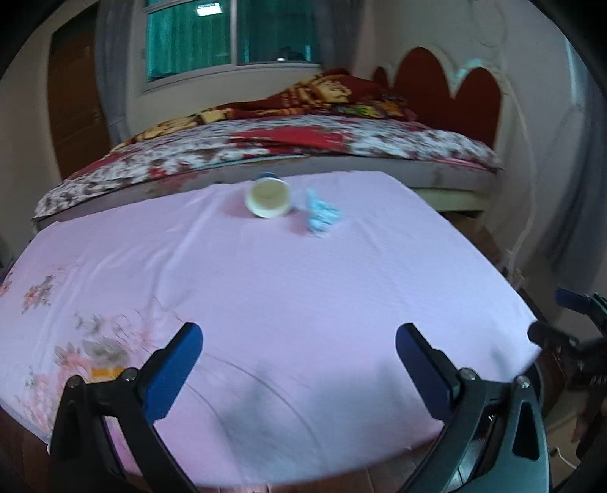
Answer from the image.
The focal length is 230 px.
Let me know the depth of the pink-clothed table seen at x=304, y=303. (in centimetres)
24.3 cm
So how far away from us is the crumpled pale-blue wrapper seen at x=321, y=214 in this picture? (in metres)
0.333 m
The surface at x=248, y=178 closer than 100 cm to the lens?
Yes
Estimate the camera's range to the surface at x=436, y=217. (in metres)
0.379 m
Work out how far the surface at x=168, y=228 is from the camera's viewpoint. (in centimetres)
37.2 cm
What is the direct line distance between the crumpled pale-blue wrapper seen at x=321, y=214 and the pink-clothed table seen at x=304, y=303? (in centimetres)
14.6 cm
